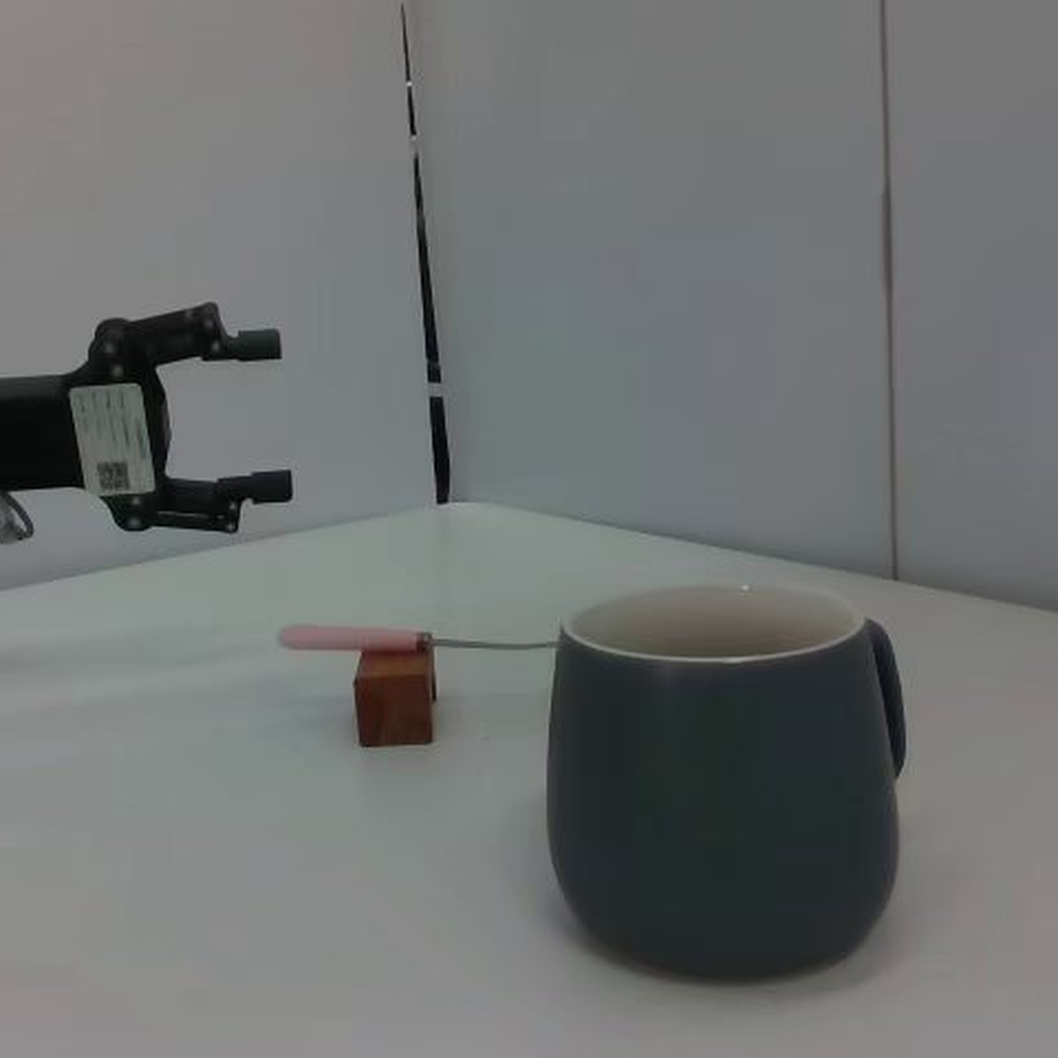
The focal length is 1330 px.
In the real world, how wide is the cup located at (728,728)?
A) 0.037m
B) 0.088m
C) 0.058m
B)
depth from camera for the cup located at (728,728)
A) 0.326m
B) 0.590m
A)
